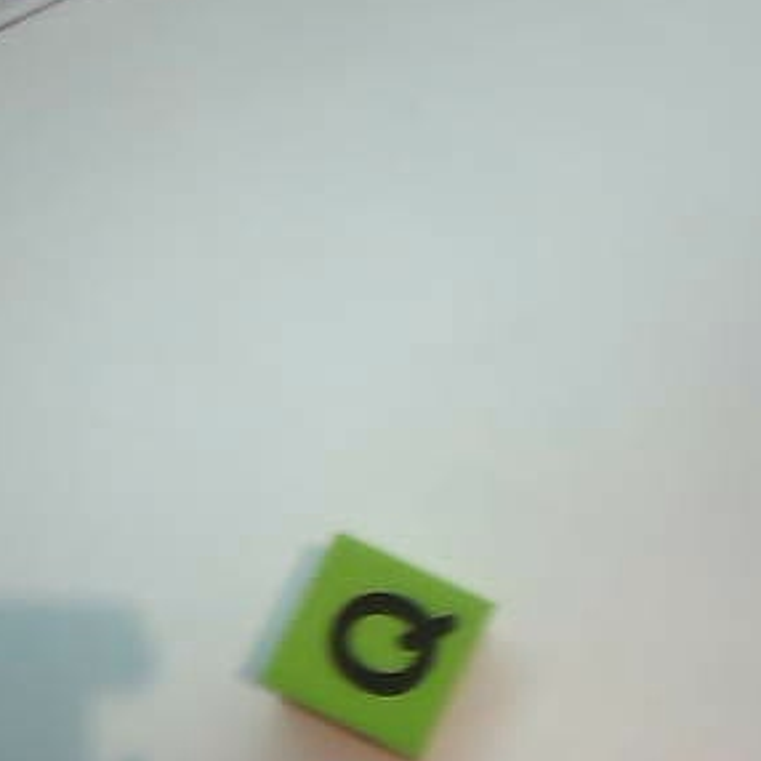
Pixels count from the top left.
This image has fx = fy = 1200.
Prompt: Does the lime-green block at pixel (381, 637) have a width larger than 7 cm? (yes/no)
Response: No.

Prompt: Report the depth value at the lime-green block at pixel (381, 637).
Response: 34.5 cm.

